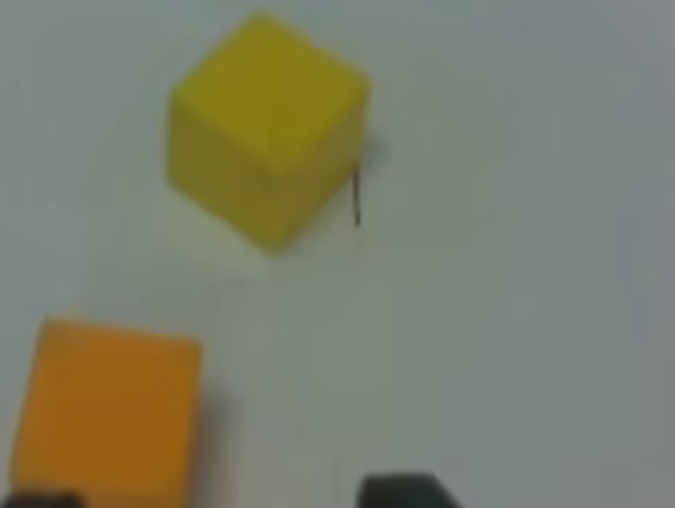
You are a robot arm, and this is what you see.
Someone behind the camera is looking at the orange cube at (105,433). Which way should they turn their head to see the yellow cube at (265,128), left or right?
right
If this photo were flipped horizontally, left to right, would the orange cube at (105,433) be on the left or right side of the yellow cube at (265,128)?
right
